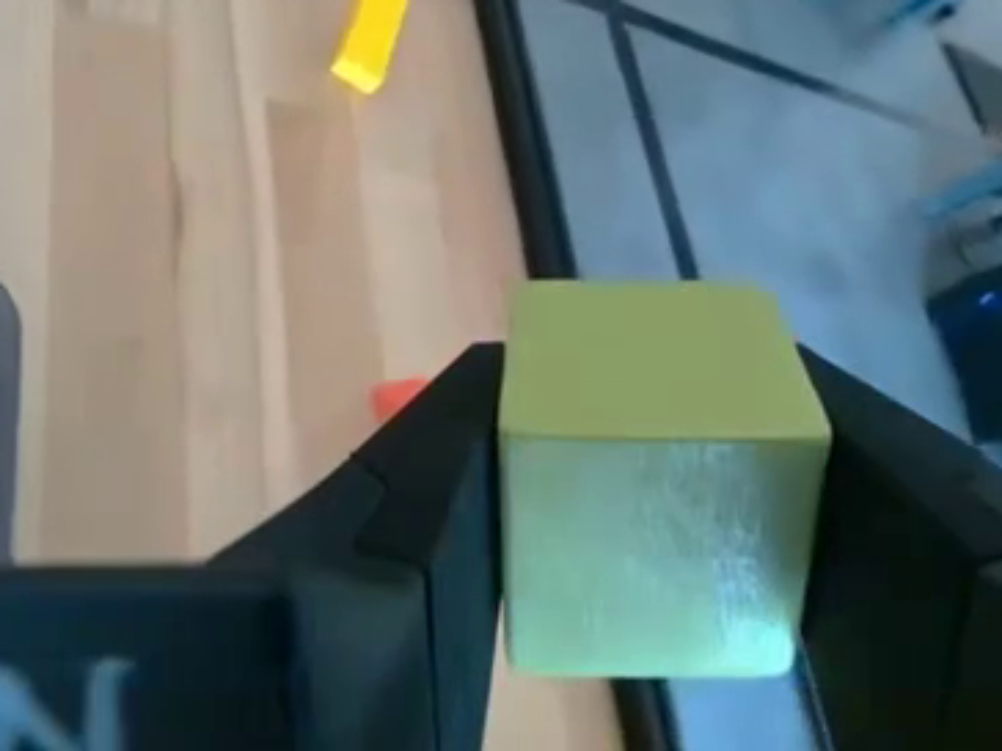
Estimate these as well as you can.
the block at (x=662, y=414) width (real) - 3.0 centimetres.
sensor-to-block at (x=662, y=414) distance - 8.6 centimetres.
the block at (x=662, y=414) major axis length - 4.3 centimetres.
